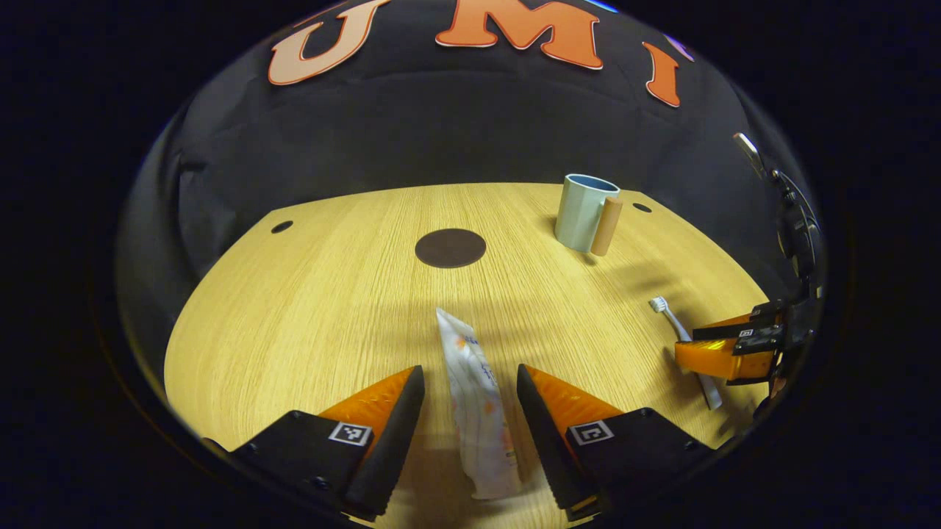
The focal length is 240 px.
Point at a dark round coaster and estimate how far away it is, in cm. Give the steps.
Position in the image: (449, 247)
Endpoints: (414, 248), (486, 248)
Apparent size = 486 − 414 = 72 px
Actual size ≈ 9.9 cm
Depth = focal length × actual size / apparent size = 240 × 9.9 / 72 = 33.0 cm
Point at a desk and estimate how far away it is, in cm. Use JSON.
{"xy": [309, 293], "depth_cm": 24.5}
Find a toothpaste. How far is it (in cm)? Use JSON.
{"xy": [477, 412], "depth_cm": 13.8}
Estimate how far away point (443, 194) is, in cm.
48.2
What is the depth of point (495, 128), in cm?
42.5
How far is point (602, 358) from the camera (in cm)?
18.3
